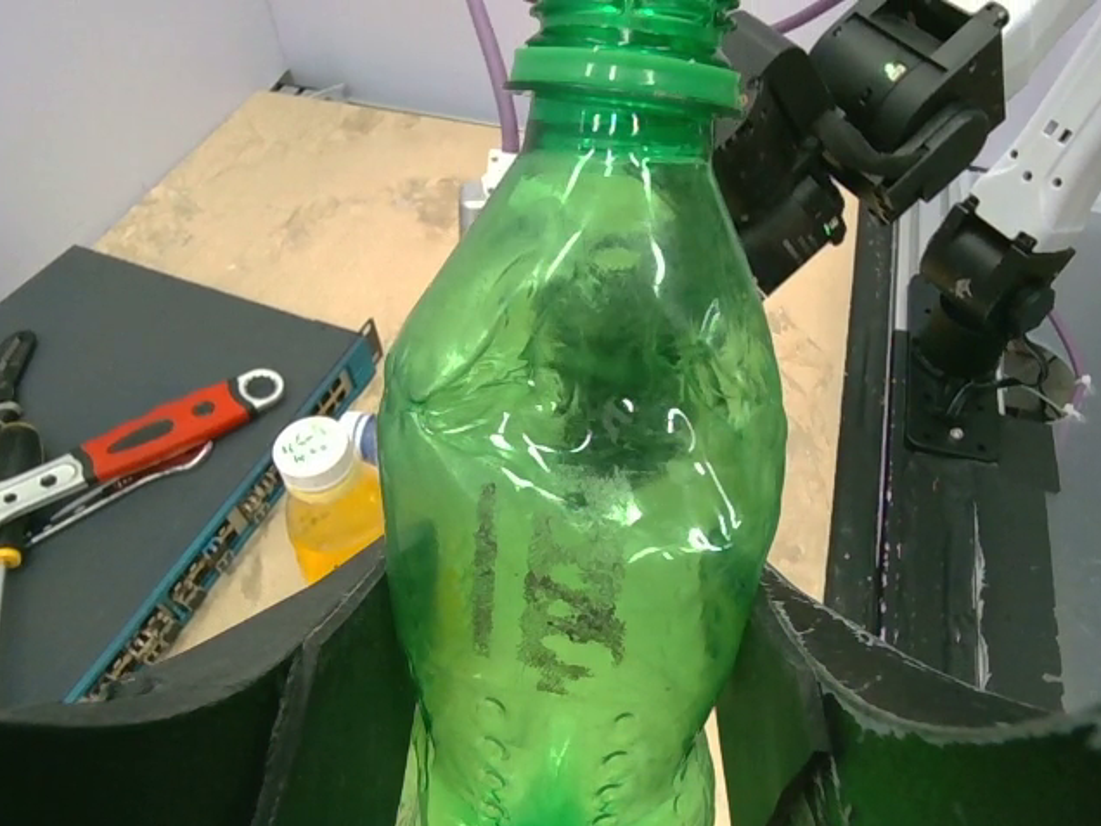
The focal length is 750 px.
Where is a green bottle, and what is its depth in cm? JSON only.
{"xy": [585, 425], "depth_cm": 9.2}
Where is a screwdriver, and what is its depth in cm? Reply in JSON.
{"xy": [14, 451], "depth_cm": 47.4}
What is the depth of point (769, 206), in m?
0.322
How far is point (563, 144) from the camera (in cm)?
9.2
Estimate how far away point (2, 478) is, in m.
0.459
